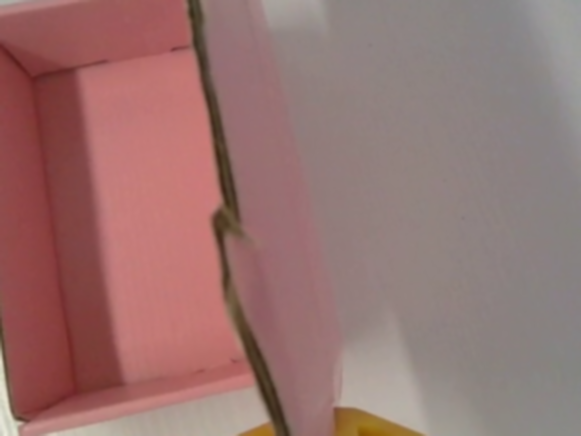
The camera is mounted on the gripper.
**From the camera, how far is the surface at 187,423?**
The camera sees the surface at 187,423 at a depth of 19.9cm.

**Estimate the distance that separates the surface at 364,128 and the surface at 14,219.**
Taking depth into account, the surface at 364,128 and the surface at 14,219 are 14.7cm apart.

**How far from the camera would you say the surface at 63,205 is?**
The range from the camera to the surface at 63,205 is 21.9cm.

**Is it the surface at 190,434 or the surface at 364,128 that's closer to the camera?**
The surface at 190,434 and the surface at 364,128 differ in depth, and the closer of them is the surface at 190,434.

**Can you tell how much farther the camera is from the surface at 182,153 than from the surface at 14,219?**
With the surface at 14,219 set to zero depth, the surface at 182,153 sits at 2.9cm.

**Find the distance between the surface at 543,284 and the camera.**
Relative to the camera, the surface at 543,284 sits at a depth of 21.2cm.

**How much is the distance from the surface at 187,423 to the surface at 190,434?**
The distance from the surface at 187,423 to the surface at 190,434 is 0.4cm.

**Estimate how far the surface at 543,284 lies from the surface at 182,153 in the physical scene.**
As the crow flies, the surface at 182,153 to the surface at 543,284 is 16.9cm.

